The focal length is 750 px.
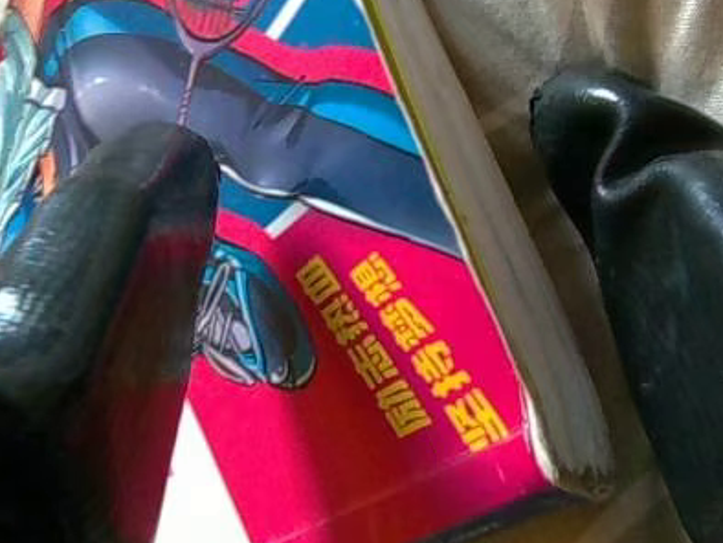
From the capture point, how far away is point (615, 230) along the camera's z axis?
8.0 centimetres

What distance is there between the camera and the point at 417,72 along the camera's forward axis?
0.10 meters

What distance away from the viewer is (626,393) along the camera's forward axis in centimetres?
9.3

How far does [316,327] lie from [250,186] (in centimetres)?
2.6

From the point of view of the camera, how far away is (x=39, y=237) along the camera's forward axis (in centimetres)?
6.3

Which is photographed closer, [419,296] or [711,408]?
[711,408]

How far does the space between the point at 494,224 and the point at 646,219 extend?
0.02m

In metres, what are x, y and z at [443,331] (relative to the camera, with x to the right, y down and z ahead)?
(0.010, 0.008, 0.093)

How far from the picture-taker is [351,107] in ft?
0.34

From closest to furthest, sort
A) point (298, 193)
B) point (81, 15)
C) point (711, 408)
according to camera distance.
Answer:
point (711, 408) < point (298, 193) < point (81, 15)

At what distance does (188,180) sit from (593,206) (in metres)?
0.05

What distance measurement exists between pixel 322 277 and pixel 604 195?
44 millimetres

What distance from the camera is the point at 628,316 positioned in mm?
81

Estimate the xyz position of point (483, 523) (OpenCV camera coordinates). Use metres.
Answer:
(0.014, 0.030, 0.088)

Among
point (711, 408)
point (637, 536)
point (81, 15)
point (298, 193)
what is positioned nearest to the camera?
point (711, 408)

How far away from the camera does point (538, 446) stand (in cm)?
8.1

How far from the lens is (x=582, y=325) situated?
0.10 m

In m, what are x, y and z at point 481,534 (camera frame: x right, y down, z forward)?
(0.015, 0.032, 0.091)

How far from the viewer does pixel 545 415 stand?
0.08m

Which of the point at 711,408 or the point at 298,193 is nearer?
the point at 711,408

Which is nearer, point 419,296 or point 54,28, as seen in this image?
point 419,296

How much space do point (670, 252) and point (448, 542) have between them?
1.82 inches

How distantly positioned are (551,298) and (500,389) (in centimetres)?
1.3
